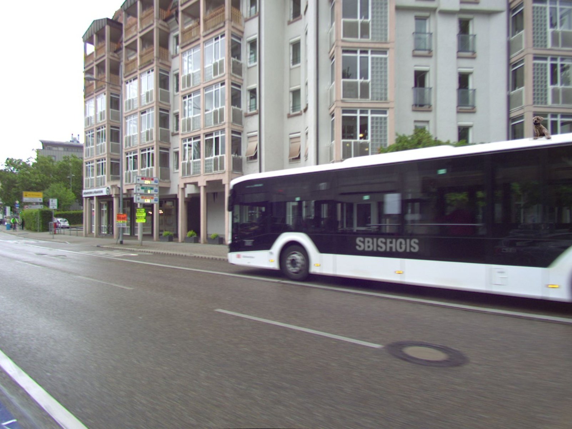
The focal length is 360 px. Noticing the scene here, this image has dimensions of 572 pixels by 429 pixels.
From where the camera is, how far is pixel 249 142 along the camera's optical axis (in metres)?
21.0

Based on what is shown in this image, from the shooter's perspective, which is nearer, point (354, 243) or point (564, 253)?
point (564, 253)

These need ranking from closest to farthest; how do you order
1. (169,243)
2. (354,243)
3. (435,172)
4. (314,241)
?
(435,172) < (354,243) < (314,241) < (169,243)

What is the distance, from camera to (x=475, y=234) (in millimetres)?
8178

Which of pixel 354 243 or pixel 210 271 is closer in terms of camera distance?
pixel 354 243

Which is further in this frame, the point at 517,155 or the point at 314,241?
the point at 314,241

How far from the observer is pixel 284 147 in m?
21.6

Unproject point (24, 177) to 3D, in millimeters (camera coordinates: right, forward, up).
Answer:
(-56638, 73879, 7744)

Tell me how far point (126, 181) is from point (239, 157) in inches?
457

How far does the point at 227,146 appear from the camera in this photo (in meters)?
23.2

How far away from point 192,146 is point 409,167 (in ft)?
57.2

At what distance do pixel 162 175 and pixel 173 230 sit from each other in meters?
8.97

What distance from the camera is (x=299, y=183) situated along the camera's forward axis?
933cm

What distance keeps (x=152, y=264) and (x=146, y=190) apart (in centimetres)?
932

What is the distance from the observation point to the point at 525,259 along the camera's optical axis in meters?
6.25

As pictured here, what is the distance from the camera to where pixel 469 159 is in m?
6.78

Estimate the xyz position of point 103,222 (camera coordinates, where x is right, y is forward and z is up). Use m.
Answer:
(-19.66, 37.32, -0.83)

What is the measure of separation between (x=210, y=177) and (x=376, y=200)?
12.8m

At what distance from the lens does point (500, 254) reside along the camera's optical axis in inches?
254

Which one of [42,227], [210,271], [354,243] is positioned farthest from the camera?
[42,227]

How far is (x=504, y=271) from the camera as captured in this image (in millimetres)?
6432

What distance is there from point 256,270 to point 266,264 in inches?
84.8

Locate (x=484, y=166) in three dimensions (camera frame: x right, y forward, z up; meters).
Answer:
(3.62, 6.80, 0.86)
